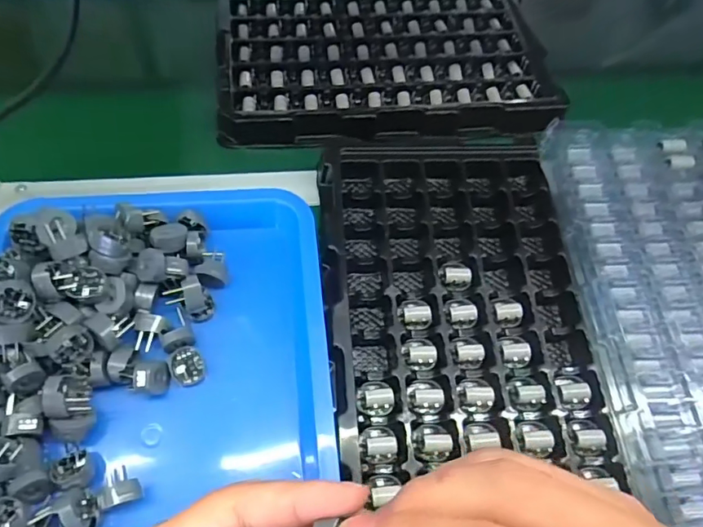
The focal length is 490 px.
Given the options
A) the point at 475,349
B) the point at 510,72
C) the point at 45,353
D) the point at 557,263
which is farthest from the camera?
the point at 510,72

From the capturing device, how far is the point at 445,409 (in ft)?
1.211

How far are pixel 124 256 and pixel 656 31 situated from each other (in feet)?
4.973

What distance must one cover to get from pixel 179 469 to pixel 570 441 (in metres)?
0.281

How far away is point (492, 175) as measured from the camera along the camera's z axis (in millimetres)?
483

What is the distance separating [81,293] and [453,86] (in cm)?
41.5

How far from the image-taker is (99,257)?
1.183ft

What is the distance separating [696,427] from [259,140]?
0.433m

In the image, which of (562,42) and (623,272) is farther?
(562,42)

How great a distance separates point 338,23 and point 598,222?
0.356 meters

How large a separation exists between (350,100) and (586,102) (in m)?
1.364

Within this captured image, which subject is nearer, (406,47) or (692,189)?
(692,189)

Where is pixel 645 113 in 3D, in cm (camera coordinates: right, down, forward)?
(84.5, -43.2, 149.7)

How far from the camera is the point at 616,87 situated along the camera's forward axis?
1526mm

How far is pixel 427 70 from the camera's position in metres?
0.546

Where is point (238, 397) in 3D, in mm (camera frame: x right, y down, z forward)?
(-87, 103, 374)

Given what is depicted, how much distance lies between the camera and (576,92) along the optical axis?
5.356 ft

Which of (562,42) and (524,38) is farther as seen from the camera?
(562,42)

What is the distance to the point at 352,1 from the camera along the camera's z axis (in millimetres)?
597

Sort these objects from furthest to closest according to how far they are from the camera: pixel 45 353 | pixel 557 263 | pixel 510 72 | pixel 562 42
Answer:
pixel 562 42 → pixel 510 72 → pixel 557 263 → pixel 45 353

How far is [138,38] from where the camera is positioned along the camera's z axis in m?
1.043

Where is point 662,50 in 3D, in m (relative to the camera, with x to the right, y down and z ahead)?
(0.815, -0.561, 1.369)

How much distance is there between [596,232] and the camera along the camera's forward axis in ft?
1.428
